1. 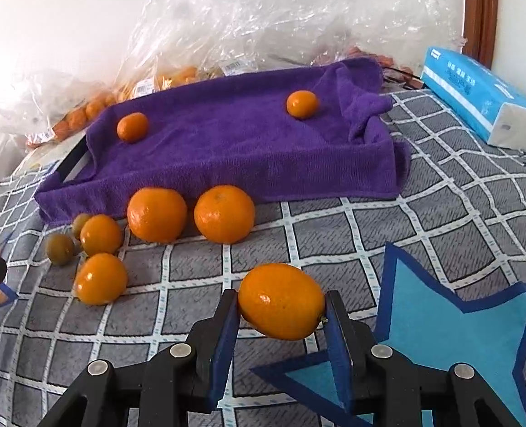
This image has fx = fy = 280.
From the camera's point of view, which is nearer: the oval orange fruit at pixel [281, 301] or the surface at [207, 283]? the oval orange fruit at pixel [281, 301]
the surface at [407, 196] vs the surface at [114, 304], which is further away the surface at [407, 196]
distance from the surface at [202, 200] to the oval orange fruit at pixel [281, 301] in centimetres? 10 cm
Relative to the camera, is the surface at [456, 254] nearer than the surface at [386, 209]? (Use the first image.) yes
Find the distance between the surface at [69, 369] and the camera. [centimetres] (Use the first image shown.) 12 cm
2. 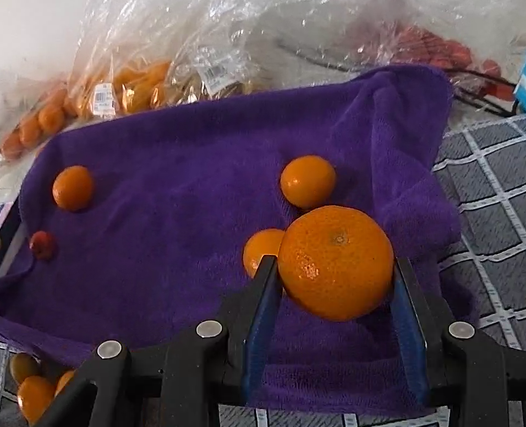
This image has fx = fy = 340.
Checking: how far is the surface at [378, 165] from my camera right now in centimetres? 19 cm
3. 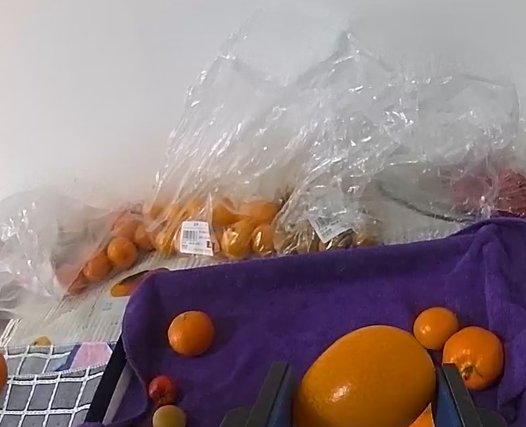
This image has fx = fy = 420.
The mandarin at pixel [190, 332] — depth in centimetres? 34 cm
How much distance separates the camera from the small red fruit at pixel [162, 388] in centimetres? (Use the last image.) 31 cm
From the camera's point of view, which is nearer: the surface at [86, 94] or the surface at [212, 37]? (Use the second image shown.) the surface at [212, 37]
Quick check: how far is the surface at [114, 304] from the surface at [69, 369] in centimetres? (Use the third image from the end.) 6 cm
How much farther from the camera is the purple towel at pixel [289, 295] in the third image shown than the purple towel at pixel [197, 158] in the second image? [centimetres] 10 cm
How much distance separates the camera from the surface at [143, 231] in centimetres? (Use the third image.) 53 cm
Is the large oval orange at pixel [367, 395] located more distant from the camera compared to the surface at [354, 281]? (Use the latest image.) no
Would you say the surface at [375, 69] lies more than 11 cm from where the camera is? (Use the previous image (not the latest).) yes
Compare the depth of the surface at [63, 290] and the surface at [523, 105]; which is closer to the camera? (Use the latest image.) the surface at [523, 105]
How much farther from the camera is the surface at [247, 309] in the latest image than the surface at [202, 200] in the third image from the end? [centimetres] 20 cm
